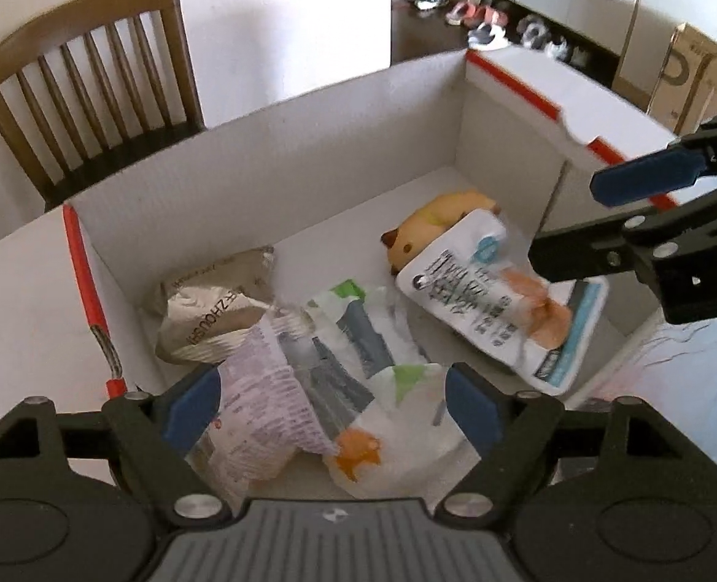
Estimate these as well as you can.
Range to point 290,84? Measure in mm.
Roughly 1138 mm.
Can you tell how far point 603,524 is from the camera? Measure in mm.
Roughly 52 mm.
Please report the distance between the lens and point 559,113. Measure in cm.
Roughly 24.5 cm.
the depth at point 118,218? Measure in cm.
Roughly 23.0 cm.
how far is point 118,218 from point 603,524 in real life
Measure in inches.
Roughly 10.1 in.
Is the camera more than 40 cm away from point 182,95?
Yes.
